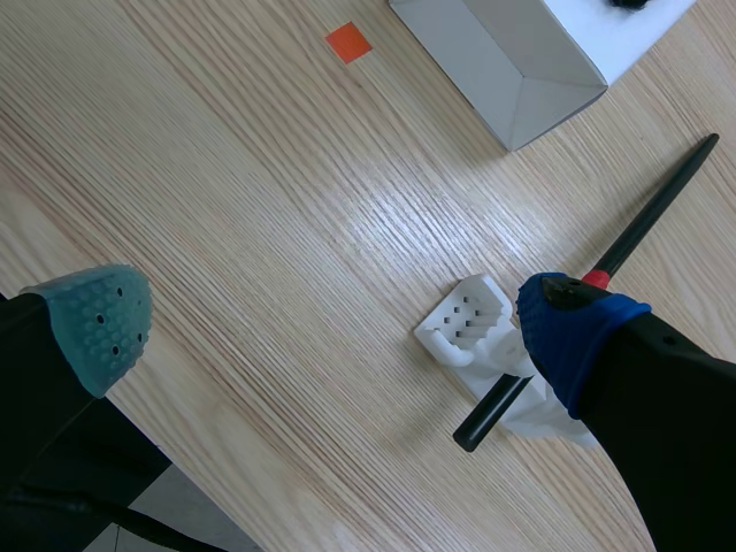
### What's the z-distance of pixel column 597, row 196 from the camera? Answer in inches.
I'd estimate 11.4 in.

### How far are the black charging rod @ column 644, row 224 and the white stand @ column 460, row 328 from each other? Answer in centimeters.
The distance is about 13.6 cm.

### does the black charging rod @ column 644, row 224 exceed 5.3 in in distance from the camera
yes

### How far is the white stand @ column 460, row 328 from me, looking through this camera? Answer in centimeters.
Roughly 23.8 cm.

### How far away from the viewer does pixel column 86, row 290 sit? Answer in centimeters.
Approximately 8.9 cm.

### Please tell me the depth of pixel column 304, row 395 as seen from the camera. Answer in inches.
Approximately 8.8 in.

